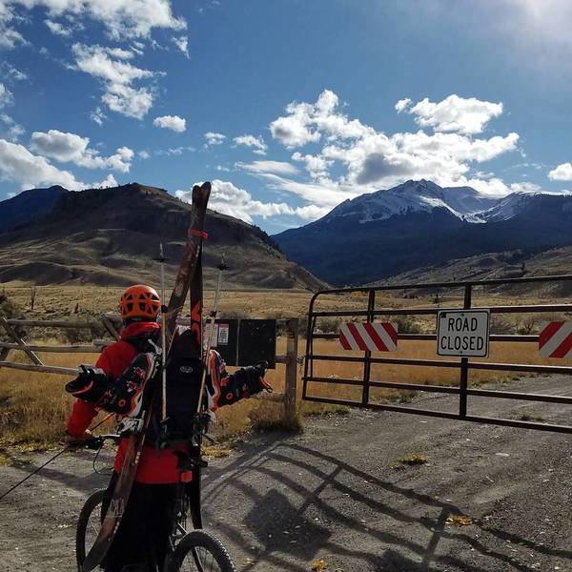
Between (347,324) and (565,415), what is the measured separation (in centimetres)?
442

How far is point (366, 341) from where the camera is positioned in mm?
8383

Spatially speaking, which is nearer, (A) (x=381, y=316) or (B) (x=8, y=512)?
(B) (x=8, y=512)

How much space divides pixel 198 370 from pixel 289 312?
4771 cm

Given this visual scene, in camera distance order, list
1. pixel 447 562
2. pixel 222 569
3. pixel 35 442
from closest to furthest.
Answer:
pixel 222 569
pixel 447 562
pixel 35 442

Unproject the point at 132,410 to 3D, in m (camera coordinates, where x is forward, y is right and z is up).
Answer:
(3.34, -0.86, -0.70)

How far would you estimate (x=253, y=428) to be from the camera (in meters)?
8.88

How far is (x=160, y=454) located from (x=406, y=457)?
4.53 metres

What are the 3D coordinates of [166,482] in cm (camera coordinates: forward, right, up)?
(345, -69, -114)

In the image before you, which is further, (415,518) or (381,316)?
(381,316)

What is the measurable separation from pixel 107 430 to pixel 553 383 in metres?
10.4

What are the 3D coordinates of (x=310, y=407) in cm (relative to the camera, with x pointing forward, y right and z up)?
(1012, 41, -206)

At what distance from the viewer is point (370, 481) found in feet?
21.2

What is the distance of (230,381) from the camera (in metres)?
3.76

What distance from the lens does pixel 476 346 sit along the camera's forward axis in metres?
6.88

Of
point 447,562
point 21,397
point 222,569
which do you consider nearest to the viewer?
point 222,569

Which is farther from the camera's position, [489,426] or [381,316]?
[381,316]

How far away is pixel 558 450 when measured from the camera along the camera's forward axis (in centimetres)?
740

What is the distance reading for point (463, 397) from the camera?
714cm

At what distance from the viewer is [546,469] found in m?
6.63

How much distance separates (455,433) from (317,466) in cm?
249

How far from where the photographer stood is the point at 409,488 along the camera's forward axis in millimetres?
6230

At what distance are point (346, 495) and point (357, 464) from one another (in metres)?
1.04
